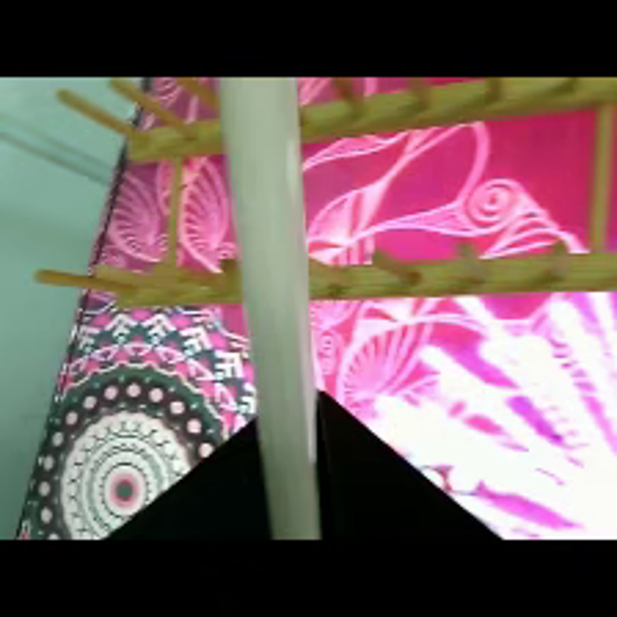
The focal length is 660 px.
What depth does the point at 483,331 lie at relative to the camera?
0.350m

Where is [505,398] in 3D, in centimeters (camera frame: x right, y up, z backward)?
(11.3, -4.1, -34.2)

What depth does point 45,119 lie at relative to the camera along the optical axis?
55.2 cm

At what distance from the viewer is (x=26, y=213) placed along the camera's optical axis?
55.3 centimetres

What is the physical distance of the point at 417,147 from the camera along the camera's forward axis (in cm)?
37.5

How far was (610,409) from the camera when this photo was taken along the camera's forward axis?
1.051ft

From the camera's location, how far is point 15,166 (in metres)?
0.545

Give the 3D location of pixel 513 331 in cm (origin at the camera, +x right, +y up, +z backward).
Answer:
(11.7, -0.7, -34.3)

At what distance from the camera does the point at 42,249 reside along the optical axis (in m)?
0.564

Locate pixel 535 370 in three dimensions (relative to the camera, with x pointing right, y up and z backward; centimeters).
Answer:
(12.6, -2.6, -33.7)

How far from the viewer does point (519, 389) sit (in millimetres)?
339

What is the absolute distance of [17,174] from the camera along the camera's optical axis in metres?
0.546
